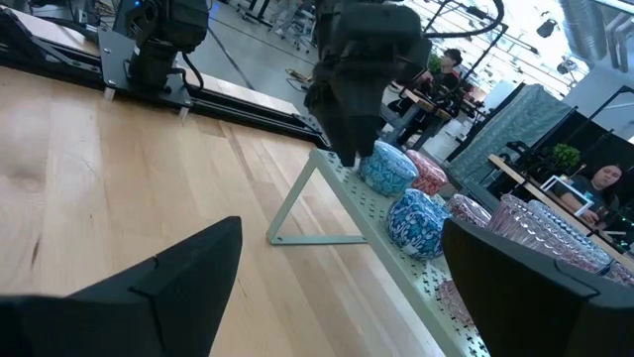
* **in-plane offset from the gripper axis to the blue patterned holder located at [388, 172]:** right 6.6 centimetres and down 5.9 centimetres
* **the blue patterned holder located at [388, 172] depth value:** 33.8 centimetres
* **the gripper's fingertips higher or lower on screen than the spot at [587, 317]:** higher
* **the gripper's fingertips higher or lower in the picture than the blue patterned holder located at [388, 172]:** lower
